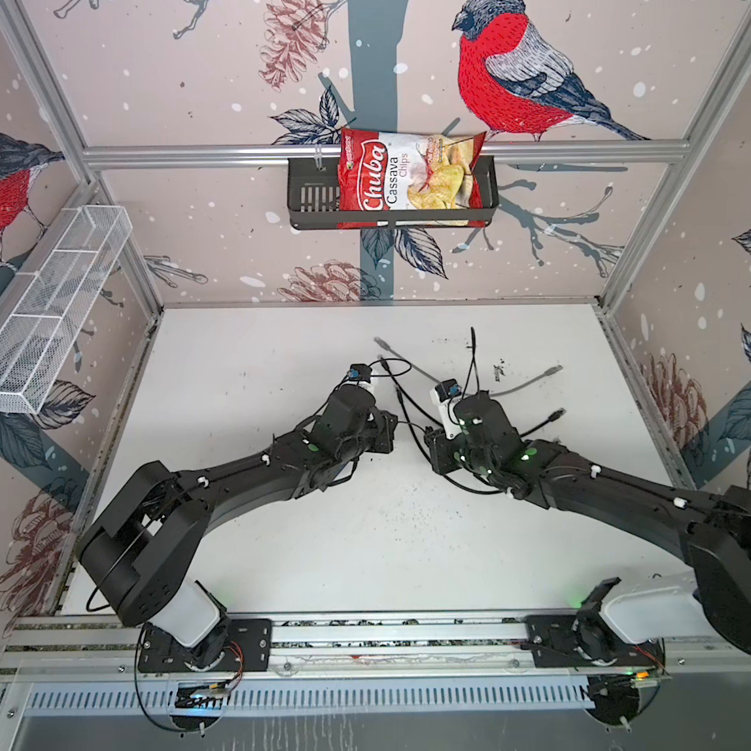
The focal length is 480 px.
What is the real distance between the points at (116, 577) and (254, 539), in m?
0.439
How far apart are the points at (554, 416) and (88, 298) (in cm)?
93.6
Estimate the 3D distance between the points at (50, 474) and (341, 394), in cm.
60.2
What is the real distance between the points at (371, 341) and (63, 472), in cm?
69.8
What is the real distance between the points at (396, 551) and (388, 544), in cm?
1.9
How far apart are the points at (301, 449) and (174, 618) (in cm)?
24.3
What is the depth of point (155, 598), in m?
0.454
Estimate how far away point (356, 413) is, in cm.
67.8
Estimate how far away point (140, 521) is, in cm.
48.9
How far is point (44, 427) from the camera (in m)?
0.862
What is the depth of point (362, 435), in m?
0.750
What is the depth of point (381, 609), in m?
0.785
